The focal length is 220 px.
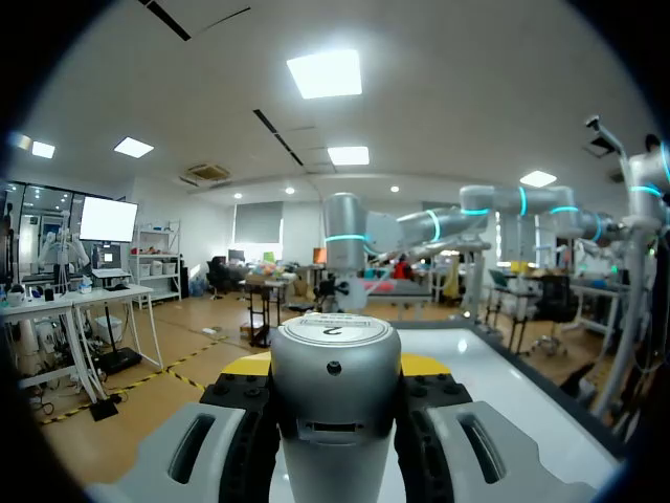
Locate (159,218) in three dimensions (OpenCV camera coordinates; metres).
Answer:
(-3.824, -0.857, 3.504)

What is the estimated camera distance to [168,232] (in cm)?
366.1

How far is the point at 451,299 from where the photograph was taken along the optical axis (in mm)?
4136

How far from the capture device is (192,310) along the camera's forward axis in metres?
3.253

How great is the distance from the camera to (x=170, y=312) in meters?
2.894

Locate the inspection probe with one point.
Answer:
[335,393]

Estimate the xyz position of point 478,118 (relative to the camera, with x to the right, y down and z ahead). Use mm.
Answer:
(1619, -1633, 1827)

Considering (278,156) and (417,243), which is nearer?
(417,243)

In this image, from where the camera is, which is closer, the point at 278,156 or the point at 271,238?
the point at 278,156

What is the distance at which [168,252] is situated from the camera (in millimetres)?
3833

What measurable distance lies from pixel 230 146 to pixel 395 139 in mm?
2376

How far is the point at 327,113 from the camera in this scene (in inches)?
84.76

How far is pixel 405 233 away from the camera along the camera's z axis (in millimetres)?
614

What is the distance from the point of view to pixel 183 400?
3.428 feet

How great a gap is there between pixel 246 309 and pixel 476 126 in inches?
181.20

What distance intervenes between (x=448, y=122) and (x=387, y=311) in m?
3.046

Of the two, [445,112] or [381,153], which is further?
[381,153]

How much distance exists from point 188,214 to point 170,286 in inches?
69.34
